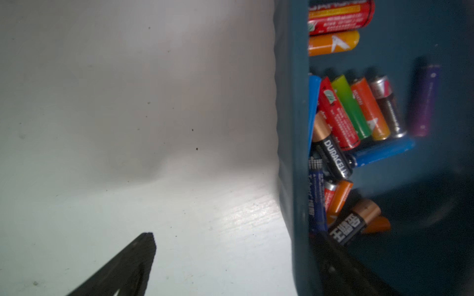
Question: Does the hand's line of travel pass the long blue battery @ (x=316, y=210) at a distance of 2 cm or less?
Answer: no

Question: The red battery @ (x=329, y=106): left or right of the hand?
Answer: right

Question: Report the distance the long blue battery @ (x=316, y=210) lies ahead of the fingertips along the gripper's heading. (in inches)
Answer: 0.7 in

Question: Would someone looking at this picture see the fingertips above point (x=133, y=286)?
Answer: yes

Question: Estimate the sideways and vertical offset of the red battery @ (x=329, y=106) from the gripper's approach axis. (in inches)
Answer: right: 2.4 in, then up: 2.4 in

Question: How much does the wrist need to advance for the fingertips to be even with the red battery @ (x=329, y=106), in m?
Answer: 0.043 m

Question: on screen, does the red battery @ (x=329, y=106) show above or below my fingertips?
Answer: above

